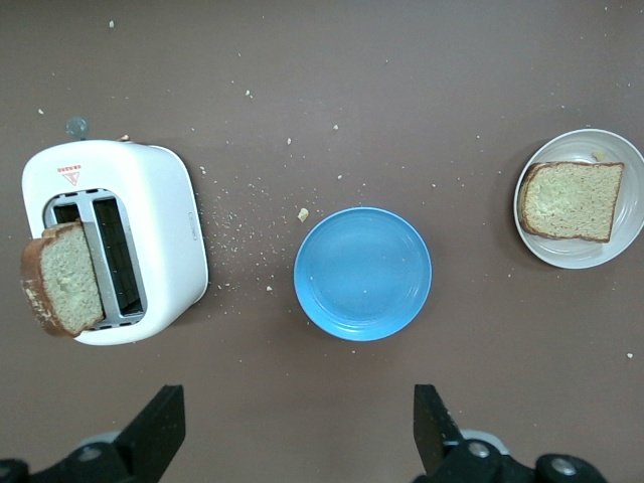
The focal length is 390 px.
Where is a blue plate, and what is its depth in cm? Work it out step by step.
Location: (362, 273)
Endpoints: (294, 274), (432, 274)
Apparent span = 432 - 294 = 138 px
True span ≈ 20.0 cm
Distance from the camera = focal length · true span / apparent span = 390 · 20.0 / 138 = 56.5 cm
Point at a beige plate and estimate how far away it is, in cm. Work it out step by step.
Location: (624, 231)
Endpoints: (578, 130), (578, 269)
Apparent span = 269 - 130 = 139 px
True span ≈ 20.0 cm
Distance from the camera = focal length · true span / apparent span = 390 · 20.0 / 139 = 56.1 cm
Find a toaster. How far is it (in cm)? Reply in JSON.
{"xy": [152, 222], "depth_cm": 41.3}
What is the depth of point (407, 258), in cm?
57.1
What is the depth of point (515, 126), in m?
0.55
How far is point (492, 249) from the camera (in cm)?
58.2
